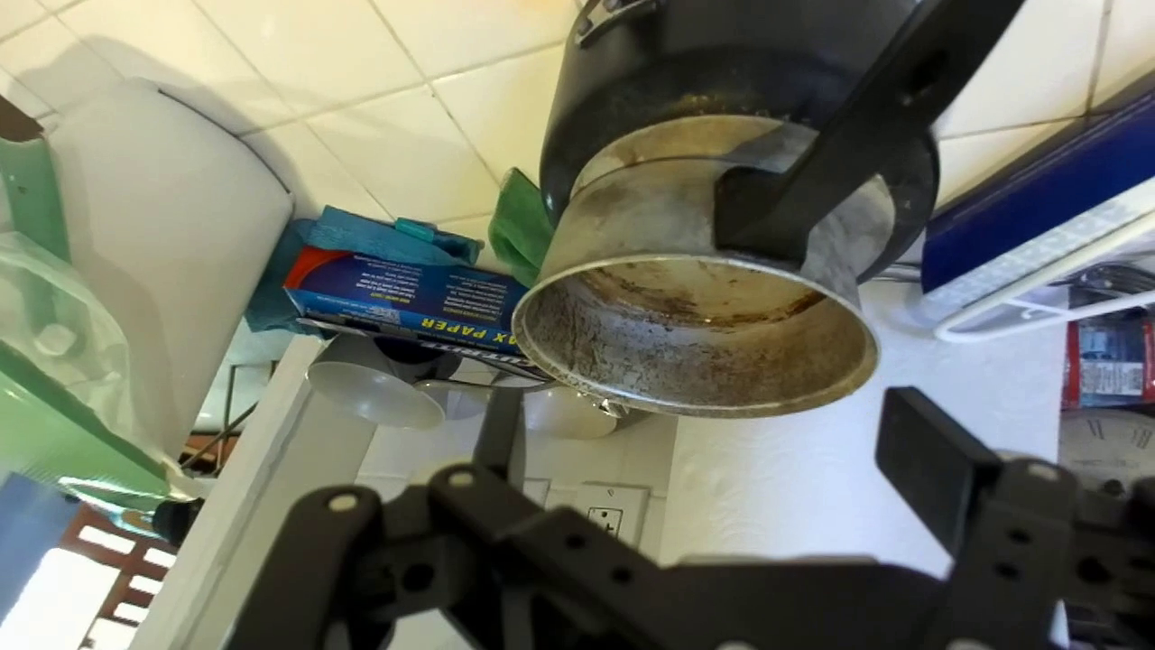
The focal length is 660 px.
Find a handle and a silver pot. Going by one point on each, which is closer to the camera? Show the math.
Handle: at (771, 206), depth ≈ 21.0 cm
Silver pot: at (683, 328), depth ≈ 37.5 cm
Comparison: 21.0 < 37.5
Closer to the camera: handle
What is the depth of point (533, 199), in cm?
46.0
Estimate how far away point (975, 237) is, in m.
0.352
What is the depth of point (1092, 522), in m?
0.112
